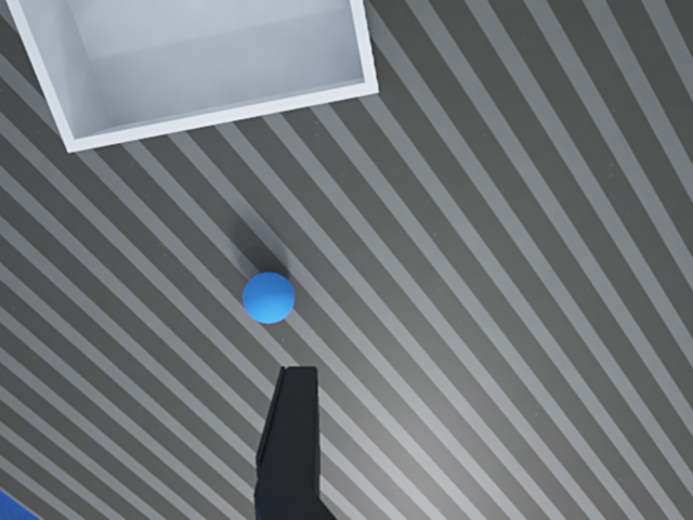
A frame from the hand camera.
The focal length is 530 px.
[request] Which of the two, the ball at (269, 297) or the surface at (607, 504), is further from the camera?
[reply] The surface at (607, 504).
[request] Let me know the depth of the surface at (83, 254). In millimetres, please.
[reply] Roughly 473 millimetres.
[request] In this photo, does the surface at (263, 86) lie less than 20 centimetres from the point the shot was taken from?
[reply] No.
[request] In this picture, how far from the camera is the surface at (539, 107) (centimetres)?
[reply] Roughly 40.7 centimetres.
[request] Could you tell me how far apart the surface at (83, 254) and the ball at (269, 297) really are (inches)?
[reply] Roughly 6.7 inches.
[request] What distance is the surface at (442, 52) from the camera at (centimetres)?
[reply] Roughly 39.6 centimetres.
